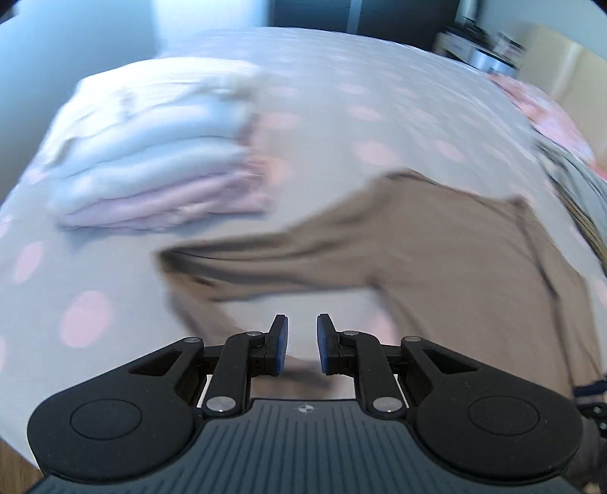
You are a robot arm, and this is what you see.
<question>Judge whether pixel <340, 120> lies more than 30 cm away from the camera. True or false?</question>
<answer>true</answer>
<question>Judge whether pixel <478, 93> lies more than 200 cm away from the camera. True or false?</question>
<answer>false</answer>
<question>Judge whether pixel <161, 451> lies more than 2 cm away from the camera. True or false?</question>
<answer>true</answer>
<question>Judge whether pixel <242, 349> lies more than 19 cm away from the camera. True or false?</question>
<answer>false</answer>
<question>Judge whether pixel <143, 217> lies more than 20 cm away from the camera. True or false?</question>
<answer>true</answer>
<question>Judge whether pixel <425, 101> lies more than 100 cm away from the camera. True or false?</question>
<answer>false</answer>
